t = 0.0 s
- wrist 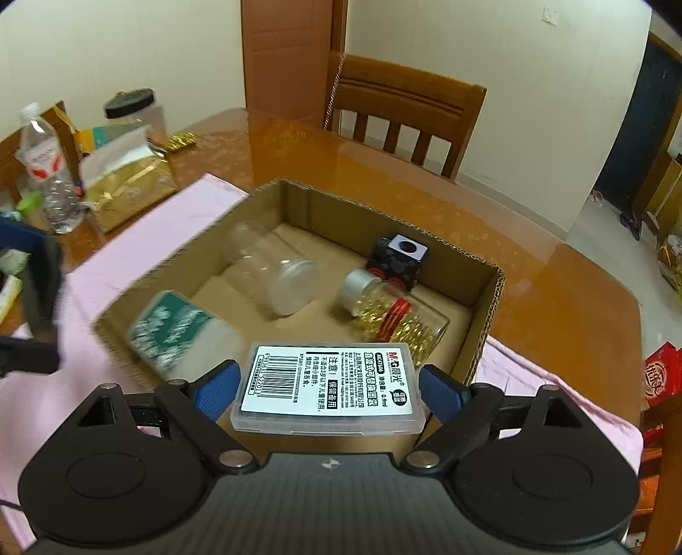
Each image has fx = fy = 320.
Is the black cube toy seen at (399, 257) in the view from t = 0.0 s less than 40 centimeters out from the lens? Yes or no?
yes

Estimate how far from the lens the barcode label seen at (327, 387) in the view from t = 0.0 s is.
about 13 centimeters

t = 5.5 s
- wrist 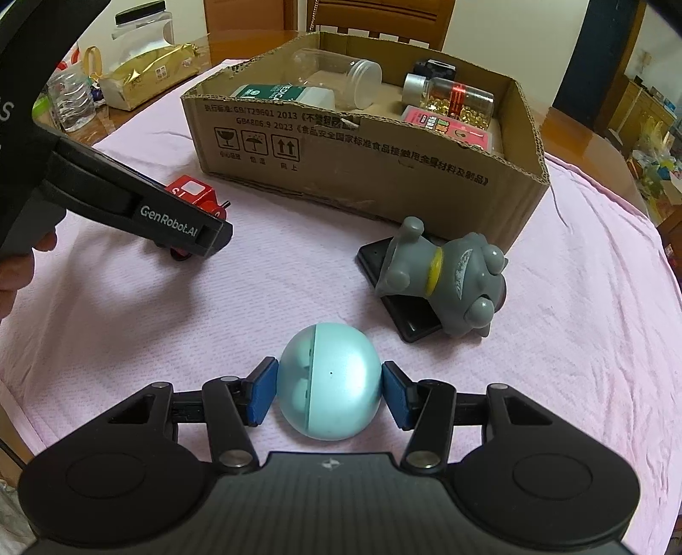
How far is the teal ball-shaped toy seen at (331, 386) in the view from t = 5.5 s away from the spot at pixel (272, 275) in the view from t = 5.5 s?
about 9 centimeters

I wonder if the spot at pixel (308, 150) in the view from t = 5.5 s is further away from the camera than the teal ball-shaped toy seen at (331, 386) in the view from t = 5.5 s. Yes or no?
yes

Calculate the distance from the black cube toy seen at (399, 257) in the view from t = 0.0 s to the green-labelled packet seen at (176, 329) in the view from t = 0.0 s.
about 20 centimeters

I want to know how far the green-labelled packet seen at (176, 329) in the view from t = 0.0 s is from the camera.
about 22 centimeters

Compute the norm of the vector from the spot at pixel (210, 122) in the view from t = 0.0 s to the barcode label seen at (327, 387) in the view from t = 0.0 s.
about 69 centimeters

